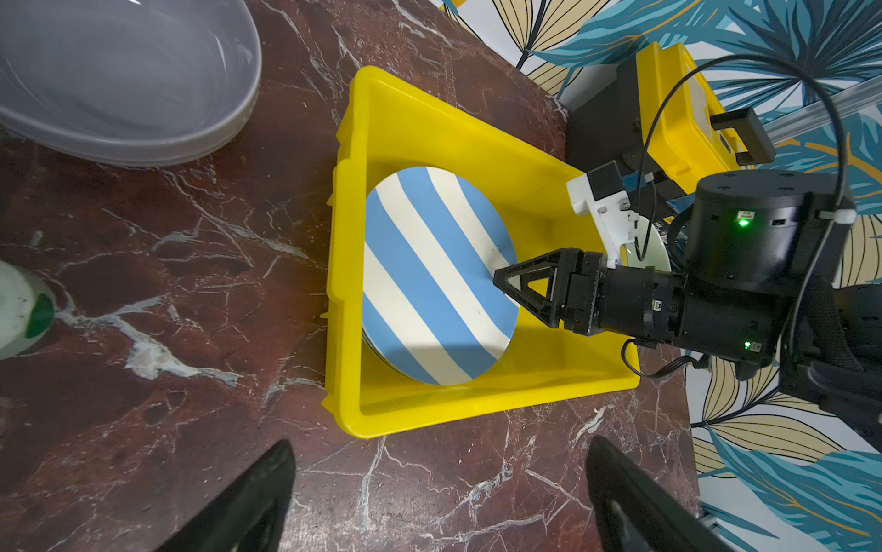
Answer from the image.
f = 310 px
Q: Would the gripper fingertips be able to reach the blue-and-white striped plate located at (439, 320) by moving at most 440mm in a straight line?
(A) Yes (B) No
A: (A)
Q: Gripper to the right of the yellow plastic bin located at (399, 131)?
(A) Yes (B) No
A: (A)
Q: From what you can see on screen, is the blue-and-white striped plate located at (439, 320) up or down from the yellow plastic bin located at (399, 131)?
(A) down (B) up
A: (A)
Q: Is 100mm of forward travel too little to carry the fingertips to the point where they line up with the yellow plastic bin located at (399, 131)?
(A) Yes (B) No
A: (A)
